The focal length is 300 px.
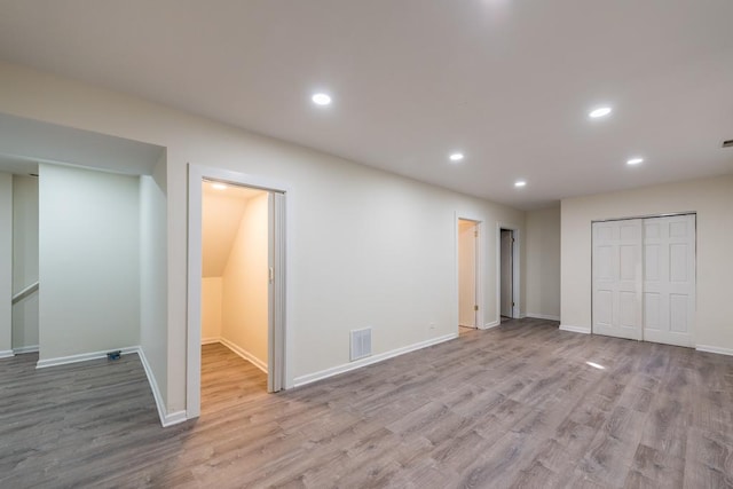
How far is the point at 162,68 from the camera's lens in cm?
194

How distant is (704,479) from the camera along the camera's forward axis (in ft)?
6.16

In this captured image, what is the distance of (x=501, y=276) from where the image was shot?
7.26m

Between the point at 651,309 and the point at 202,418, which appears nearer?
the point at 202,418

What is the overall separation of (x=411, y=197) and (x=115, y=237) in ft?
14.1

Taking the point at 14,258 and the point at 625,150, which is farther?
the point at 14,258

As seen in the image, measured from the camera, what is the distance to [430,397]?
2949 millimetres

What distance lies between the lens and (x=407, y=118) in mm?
2633

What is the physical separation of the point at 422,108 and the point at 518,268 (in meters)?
5.87

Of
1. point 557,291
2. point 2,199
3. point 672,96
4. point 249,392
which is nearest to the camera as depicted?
point 672,96

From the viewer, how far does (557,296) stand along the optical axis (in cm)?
678

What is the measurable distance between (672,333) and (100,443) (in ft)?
23.7

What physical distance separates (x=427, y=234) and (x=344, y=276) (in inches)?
69.3

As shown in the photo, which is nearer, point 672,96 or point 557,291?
point 672,96

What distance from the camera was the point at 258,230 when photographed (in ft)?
12.9

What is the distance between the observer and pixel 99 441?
2223mm

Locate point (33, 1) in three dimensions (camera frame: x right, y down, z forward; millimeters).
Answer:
(-1551, -1132, 1421)

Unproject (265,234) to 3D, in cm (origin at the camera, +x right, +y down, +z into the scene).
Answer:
(-125, -13, 376)

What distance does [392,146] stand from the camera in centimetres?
326

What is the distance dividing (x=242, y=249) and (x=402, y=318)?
2511 mm

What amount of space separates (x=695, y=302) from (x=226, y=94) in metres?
6.70

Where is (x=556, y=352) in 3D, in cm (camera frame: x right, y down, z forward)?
(275, 156, 442)

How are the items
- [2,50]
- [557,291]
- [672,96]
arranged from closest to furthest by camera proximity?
[2,50], [672,96], [557,291]
